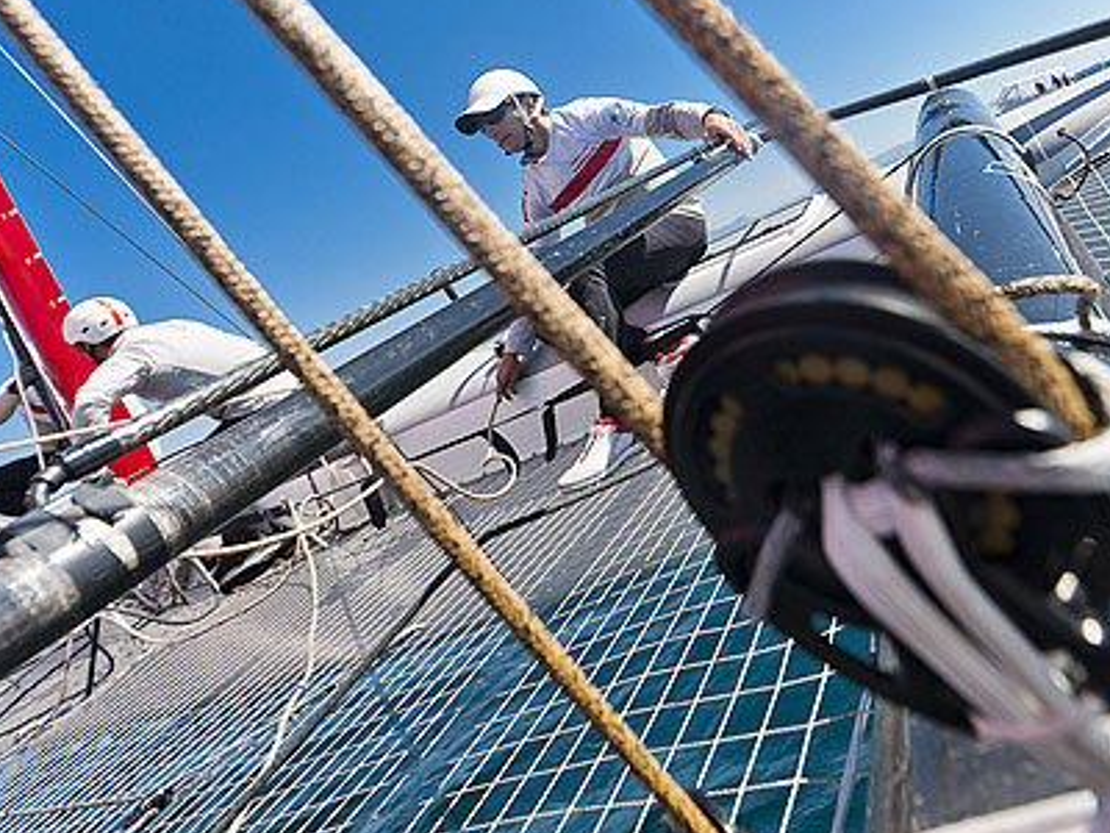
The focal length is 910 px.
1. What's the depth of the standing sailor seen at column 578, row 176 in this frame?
3.058 m
